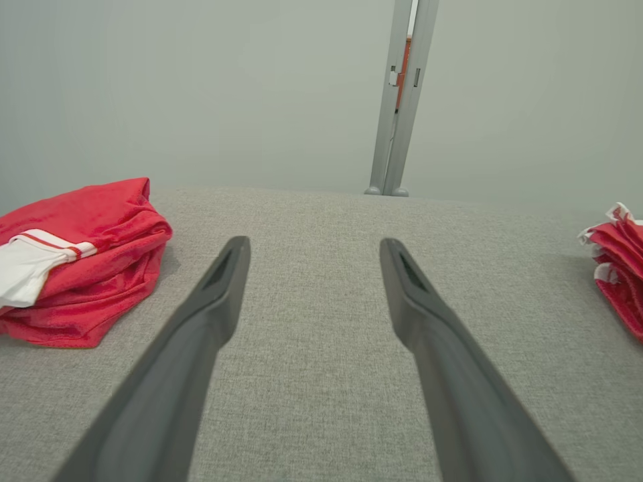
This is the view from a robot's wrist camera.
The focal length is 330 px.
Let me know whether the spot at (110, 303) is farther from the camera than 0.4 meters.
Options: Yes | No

No

